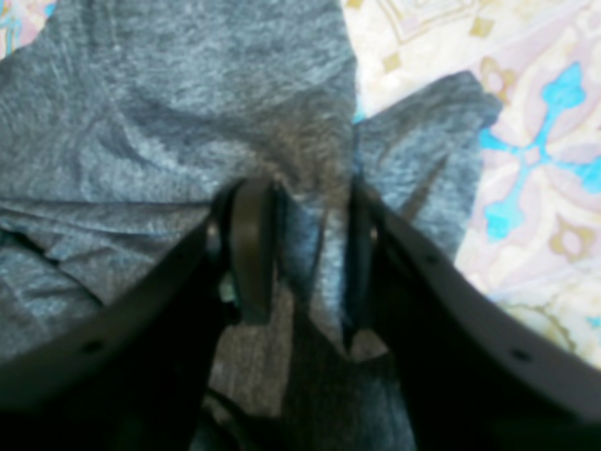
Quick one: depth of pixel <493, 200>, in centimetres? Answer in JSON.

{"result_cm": 12.1}

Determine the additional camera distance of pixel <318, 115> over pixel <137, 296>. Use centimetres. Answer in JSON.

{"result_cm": 5.6}

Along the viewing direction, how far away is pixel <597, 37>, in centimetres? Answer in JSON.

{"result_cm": 11.6}

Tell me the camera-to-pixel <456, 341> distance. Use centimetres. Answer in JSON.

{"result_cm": 6.2}

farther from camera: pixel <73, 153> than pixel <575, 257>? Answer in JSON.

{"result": true}

